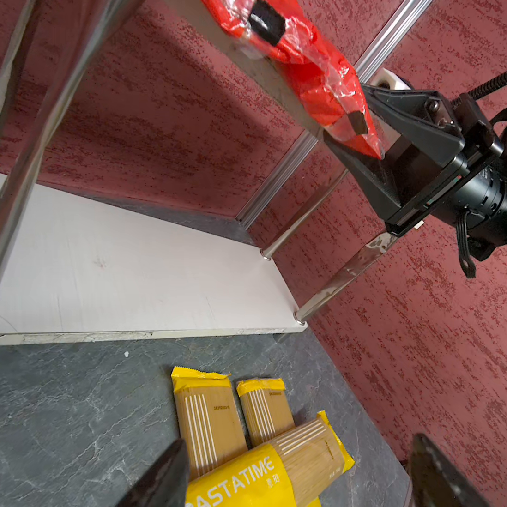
| the red spaghetti pack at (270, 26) relative offset (hand frame) | left: 1 cm, up: 12 cm and forward: 11 cm |
